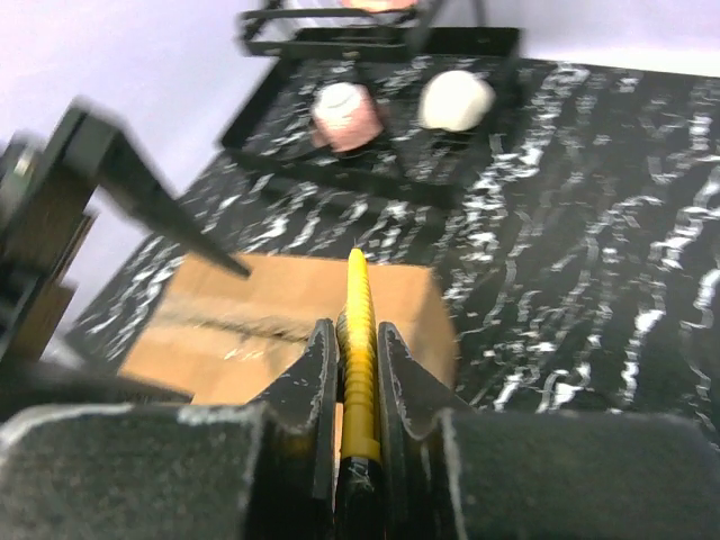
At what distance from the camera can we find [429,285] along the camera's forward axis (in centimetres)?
32.7

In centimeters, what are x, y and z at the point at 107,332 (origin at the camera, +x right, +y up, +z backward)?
(-39.3, -8.8, -66.8)

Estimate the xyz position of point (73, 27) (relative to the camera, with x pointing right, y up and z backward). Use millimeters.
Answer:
(-416, 354, -623)

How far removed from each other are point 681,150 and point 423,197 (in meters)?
0.301

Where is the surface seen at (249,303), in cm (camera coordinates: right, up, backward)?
(-9.6, -2.4, -36.7)

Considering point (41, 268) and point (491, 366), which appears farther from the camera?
point (491, 366)

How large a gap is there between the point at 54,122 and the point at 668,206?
822 mm

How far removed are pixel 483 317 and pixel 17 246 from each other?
0.423 meters

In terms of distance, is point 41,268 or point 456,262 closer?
point 41,268

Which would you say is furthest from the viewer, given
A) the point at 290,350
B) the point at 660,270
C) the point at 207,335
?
the point at 660,270

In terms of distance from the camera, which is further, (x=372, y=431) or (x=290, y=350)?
(x=290, y=350)

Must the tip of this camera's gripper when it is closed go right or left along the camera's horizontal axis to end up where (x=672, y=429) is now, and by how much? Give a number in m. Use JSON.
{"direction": "right", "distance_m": 0.025}

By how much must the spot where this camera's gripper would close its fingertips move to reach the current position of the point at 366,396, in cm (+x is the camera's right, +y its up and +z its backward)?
(0.2, -1.1, 3.9)

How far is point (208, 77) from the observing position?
2.659 feet

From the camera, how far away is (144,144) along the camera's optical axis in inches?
29.92

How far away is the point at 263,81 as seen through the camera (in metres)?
0.751

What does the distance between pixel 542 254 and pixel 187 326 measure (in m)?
0.381

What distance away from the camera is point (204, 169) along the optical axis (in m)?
0.792

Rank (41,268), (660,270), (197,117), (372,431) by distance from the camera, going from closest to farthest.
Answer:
(372,431), (41,268), (660,270), (197,117)

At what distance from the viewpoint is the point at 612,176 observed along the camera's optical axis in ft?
1.698

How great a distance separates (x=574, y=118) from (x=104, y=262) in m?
0.771

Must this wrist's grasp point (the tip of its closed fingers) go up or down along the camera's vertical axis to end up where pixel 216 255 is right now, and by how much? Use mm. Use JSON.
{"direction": "up", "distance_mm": 30}

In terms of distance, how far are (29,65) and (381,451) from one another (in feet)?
2.495

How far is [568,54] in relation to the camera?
63.4 centimetres

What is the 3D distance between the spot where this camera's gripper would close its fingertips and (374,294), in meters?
0.183

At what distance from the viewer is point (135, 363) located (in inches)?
14.84

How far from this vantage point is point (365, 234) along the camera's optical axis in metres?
0.597
